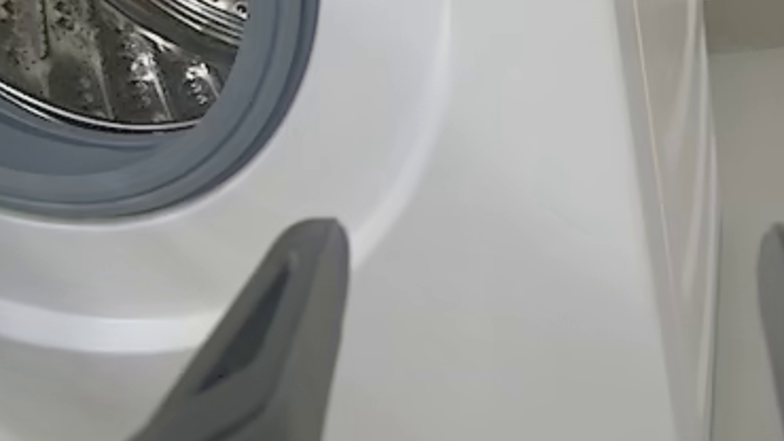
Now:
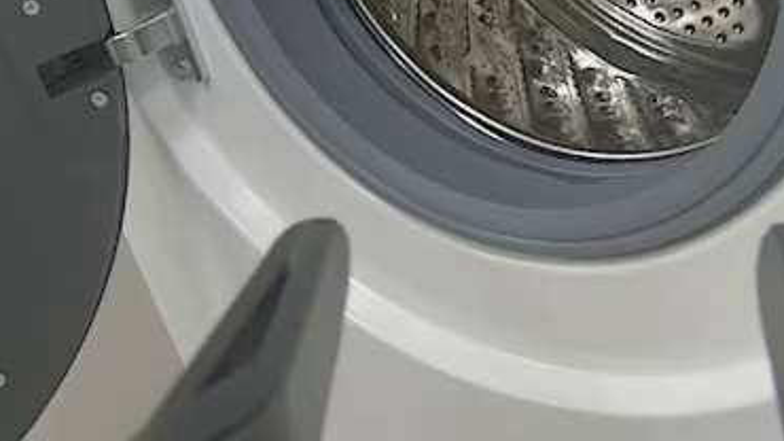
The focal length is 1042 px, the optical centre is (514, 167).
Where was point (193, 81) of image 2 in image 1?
out of view
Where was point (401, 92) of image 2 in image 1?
out of view
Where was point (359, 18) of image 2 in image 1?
out of view
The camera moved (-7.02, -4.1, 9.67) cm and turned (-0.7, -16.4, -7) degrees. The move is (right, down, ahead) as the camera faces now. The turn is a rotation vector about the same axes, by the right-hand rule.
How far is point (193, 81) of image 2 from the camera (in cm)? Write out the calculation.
In image 1: out of view, so can't triangulate
Depth by eye ≈ 58.0 cm
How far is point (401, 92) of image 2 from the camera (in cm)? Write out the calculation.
In image 1: out of view, so can't triangulate
Depth by eye ≈ 59.0 cm
